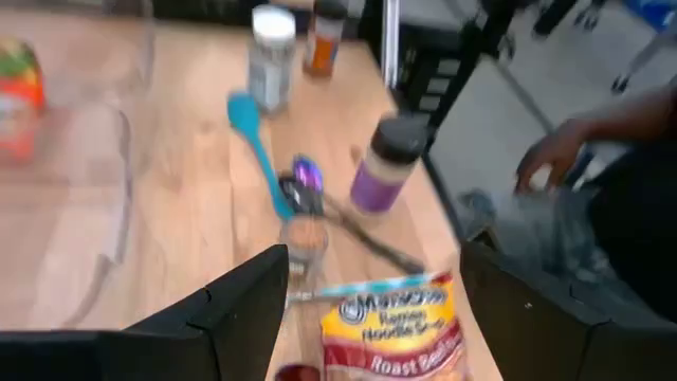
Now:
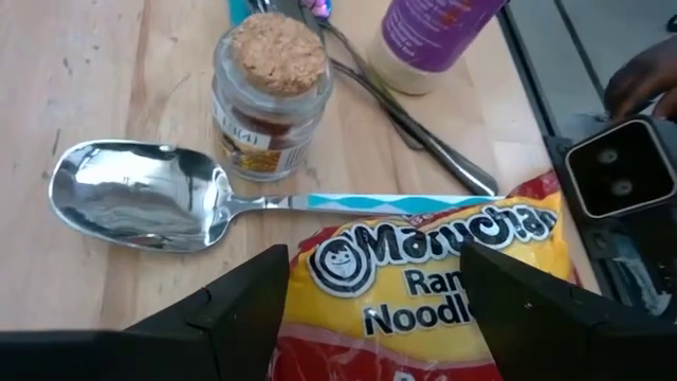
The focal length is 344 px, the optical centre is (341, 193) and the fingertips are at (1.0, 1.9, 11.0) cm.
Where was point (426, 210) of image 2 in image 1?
[384, 291]
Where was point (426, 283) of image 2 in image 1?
[388, 317]
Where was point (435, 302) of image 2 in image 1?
[391, 326]
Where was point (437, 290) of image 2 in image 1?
[393, 320]
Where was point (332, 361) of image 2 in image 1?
[349, 353]
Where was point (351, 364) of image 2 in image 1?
[357, 354]
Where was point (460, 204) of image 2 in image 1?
[401, 287]
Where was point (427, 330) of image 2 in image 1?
[388, 339]
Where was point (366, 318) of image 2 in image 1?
[362, 334]
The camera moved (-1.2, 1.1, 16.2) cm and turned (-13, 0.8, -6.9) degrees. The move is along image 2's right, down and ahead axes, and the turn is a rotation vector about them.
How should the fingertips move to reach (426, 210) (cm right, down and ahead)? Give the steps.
Match in image 1: (384, 291)
Lens distortion: small
With the camera's turn undone = (384, 291) rotated by (13, -0.8, 6.9) degrees = (371, 214)
Shift in x = 371 - 426 = -55 px
Pixels from centre = 371 - 341 = 30 px
Depth = (focal length × move right - pixels from centre × move ahead) / shift = (344 × (-1.2) - 30 × 16.2) / (-55) = (-412.8 - 486) / (-55) = -898.8 / (-55) = 16.3 cm
Right of the camera = (x - centre x) × depth / focal length = (426 - 341) × 16.3 / 344 = 4.0 cm
Down from the camera = (y - centre y) × depth / focal length = (210 - 193) × 16.3 / 344 = 0.8 cm
Offset = (right, down, depth) - fingertips = (4.0, 0.8, 16.3) - (1.0, 1.9, 11.0) = (3.0, -1.1, 5.3) cm
Between the fingers? no
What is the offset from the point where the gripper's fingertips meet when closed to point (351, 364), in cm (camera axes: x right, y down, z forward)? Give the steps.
Match in image 1: (357, 354)
Lens distortion: small
With the camera's turn undone = (357, 354) rotated by (13, -0.8, 6.9) degrees = (338, 267)
Shift in y = 267 - 364 = -97 px
Pixels from centre = 267 - 193 = 74 px
Depth = (focal length × move down - pixels from centre × move ahead) / shift = (344 × 1.1 - 74 × 16.2) / (-97) = (378.4 - 1198.8) / (-97) = -820.4 / (-97) = 8.5 cm
Right of the camera = (x - centre x) × depth / focal length = (351 - 341) × 8.5 / 344 = 0.2 cm
Down from the camera = (y - centre y) × depth / focal length = (364 - 193) × 8.5 / 344 = 4.2 cm
Offset = (right, down, depth) - fingertips = (0.2, 4.2, 8.5) - (1.0, 1.9, 11.0) = (-0.8, 2.3, -2.5) cm
Between the fingers? maybe
